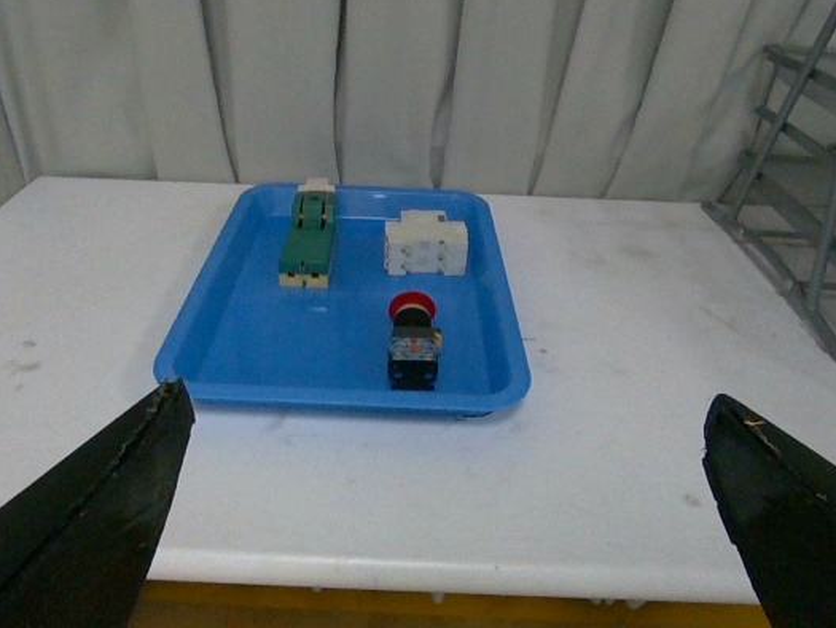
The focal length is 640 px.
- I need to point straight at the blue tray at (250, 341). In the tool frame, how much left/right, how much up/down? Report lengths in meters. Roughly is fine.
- It's 0.11 meters left and 0.25 meters down in the gripper's frame.
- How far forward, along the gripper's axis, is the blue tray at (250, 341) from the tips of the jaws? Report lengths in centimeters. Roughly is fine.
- About 33 centimeters along the axis.
